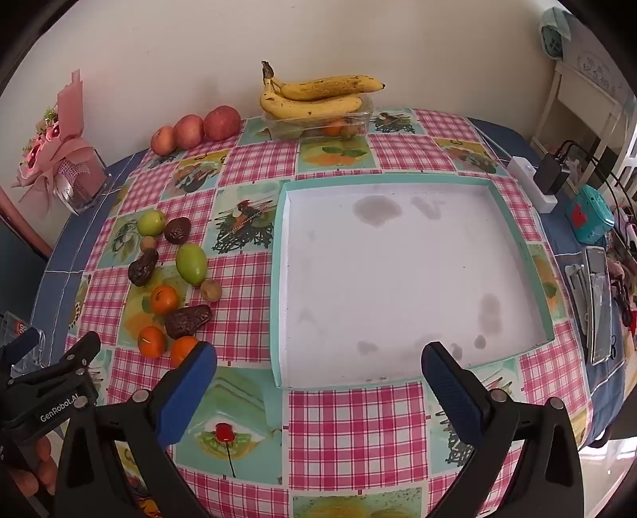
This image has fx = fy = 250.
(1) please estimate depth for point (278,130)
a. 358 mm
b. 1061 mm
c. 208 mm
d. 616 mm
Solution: a
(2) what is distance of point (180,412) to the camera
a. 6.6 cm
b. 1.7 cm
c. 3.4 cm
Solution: a
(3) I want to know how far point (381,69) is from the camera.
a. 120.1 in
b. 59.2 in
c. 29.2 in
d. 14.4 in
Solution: d
